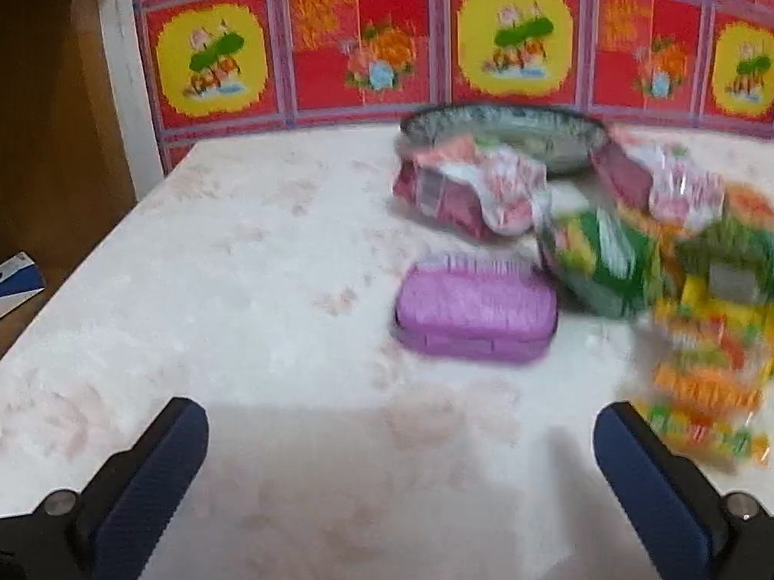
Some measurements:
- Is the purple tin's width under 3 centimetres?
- Nope.
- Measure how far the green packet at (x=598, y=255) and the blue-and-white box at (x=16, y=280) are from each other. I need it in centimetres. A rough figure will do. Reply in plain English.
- distance from the green packet at (x=598, y=255) to the blue-and-white box at (x=16, y=280) is roughly 57 centimetres
